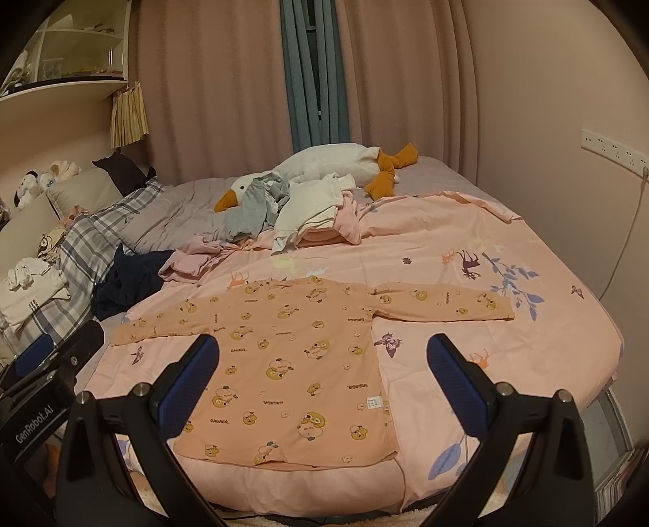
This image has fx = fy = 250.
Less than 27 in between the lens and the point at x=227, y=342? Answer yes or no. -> yes
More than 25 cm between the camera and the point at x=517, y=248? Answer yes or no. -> yes
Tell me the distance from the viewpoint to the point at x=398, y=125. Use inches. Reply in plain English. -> Seen from the camera, the point at x=398, y=125 lies at a depth of 51.5 in.
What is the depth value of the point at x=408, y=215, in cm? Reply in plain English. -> Along the camera's viewing axis, the point at x=408, y=215 is 78.3 cm out.
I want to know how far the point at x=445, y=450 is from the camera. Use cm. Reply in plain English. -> Relative to the camera, the point at x=445, y=450 sits at a depth of 24.8 cm.
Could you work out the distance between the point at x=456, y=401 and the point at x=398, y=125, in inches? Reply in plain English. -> Between the point at x=456, y=401 and the point at x=398, y=125, the distance is 62.3 in.
